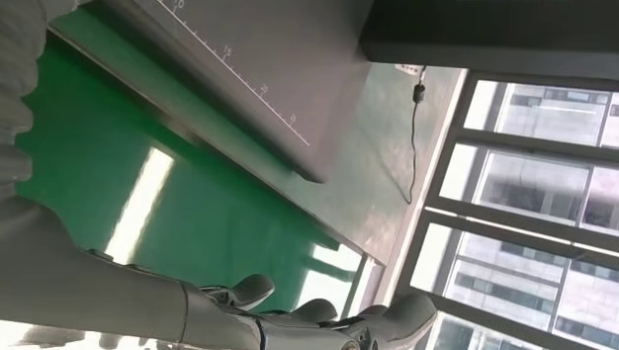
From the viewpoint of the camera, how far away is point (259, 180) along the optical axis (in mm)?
410

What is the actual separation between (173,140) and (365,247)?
1.296 feet

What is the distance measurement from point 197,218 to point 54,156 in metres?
0.132

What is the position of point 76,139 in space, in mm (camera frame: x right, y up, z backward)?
(-145, 22, -270)

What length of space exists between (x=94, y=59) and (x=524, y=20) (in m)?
0.337

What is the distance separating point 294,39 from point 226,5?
0.077m

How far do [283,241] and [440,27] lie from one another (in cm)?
27.6

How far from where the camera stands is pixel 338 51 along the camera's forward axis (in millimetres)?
406

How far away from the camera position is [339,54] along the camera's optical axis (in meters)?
0.409

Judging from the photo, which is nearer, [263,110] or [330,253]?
[263,110]

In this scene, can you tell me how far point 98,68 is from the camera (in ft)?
0.864

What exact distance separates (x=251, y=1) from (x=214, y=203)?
0.171m

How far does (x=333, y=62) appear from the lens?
15.89 inches

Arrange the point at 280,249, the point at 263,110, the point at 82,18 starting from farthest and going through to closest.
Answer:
the point at 280,249, the point at 263,110, the point at 82,18

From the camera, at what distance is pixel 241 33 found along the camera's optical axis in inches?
11.86

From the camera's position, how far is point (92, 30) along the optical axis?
248 millimetres

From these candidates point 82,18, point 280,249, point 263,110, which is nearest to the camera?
point 82,18

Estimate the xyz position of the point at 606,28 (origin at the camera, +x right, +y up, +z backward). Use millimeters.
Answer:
(235, 116, -334)

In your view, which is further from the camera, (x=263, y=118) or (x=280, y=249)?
(x=280, y=249)

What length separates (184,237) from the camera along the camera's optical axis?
0.361m

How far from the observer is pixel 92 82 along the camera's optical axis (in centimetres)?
27.0

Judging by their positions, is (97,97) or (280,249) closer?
(97,97)

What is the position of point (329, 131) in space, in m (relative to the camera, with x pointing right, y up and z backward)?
(0.020, 0.042, -0.425)
